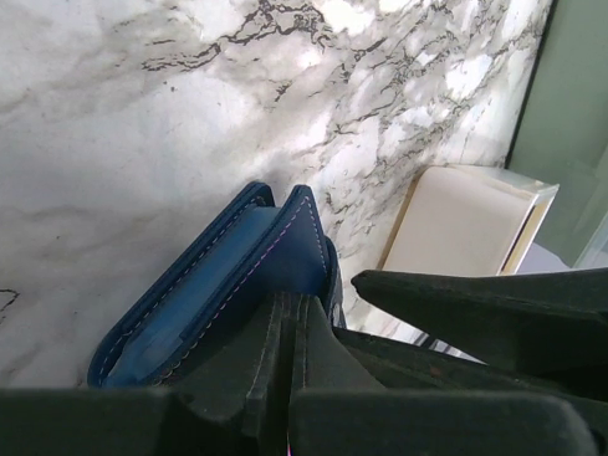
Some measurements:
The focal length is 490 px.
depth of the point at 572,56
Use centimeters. 39.0 cm, roughly.
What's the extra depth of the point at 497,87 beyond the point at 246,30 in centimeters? 23.1 cm, approximately.
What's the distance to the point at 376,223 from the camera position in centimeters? The camera is 25.3 cm from the point at 376,223.
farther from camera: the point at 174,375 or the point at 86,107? The point at 174,375, I'd say.
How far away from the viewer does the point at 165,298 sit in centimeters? I'd say 12.7 cm.
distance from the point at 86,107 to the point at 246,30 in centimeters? Roughly 4.4 cm.
